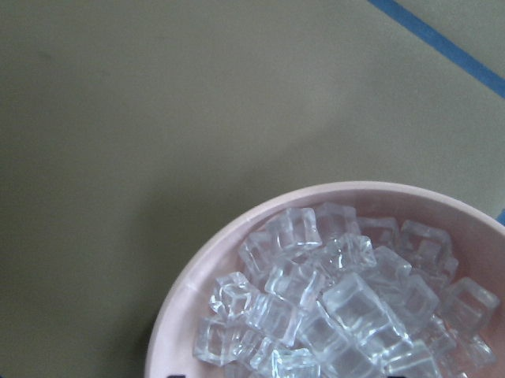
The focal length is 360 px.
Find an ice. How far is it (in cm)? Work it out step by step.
Position in the image: (469, 306)
Endpoints: (443, 291), (488, 320)
Span in pixels = √((488 − 443)² + (320 − 291)²) = 54 px
Real span ≈ 3.0 cm
Distance = focal length × real span / span in pixels = 360 × 3.0 / 54 = 20.0 cm
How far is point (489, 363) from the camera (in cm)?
21.0
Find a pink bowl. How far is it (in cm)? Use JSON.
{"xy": [477, 235], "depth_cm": 17.8}
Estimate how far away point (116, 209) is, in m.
0.273
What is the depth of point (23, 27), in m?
0.273
